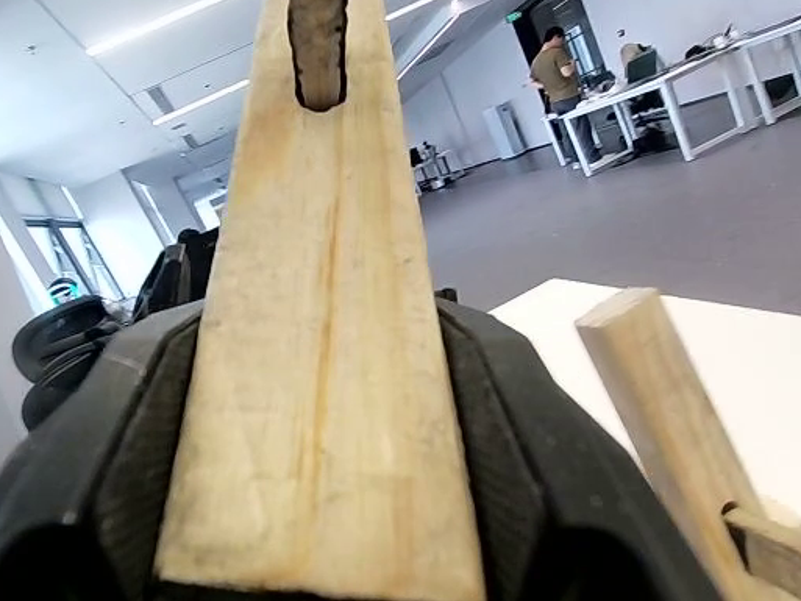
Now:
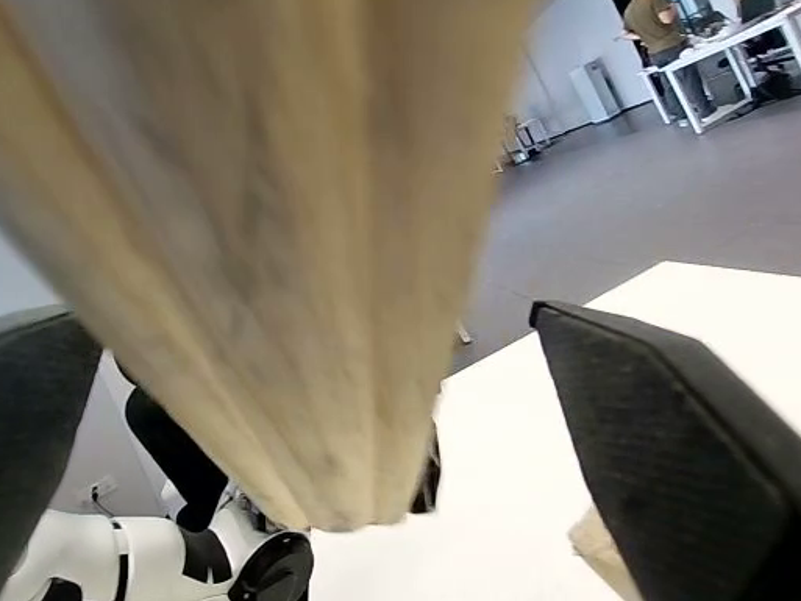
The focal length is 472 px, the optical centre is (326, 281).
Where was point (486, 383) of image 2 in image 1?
hidden
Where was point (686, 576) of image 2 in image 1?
on the gripper
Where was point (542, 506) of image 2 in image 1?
hidden
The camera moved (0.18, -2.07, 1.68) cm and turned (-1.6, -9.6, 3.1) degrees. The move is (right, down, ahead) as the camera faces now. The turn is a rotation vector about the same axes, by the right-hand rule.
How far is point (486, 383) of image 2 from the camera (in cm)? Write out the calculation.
Match in image 1: hidden, so can't triangulate
Depth by eye: about 73.3 cm
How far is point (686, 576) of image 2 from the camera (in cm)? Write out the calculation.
Match in image 1: it moves with the camera, so can't triangulate
Depth by eye: about 5.8 cm
